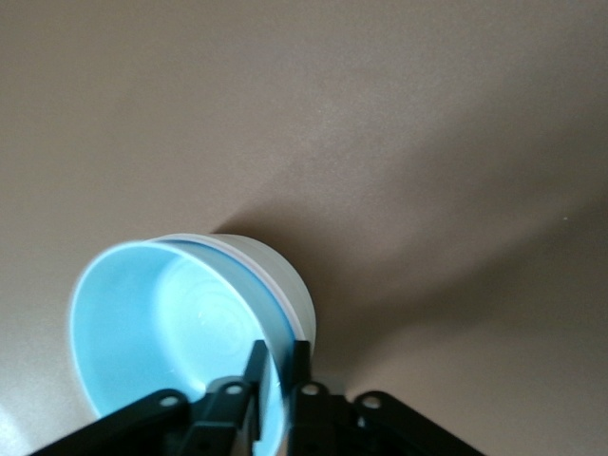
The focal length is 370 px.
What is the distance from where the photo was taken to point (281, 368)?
0.144 m

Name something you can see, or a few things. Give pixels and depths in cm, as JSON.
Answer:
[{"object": "white bowl", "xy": [275, 271], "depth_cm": 18.5}]

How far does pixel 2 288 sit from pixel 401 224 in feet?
1.072

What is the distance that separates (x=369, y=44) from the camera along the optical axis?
6.78 inches

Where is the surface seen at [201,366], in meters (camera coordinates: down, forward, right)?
(0.081, 0.216, -0.062)

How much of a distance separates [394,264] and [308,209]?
0.177ft

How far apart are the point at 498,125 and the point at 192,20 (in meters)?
0.167

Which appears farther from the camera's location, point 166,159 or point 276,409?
point 166,159

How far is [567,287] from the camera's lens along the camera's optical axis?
16.4 centimetres

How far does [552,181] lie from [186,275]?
188 mm

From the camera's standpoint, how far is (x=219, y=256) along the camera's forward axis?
0.558 feet

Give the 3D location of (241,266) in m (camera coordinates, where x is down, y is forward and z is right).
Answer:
(0.017, 0.172, -0.030)

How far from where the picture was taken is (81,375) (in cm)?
18.1

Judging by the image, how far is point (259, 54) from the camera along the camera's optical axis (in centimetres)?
19.1

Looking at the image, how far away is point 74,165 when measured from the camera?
0.823 feet

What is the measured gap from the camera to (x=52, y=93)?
0.804ft

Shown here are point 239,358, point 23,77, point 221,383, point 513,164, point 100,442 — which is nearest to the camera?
point 100,442

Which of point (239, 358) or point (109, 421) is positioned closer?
point (109, 421)
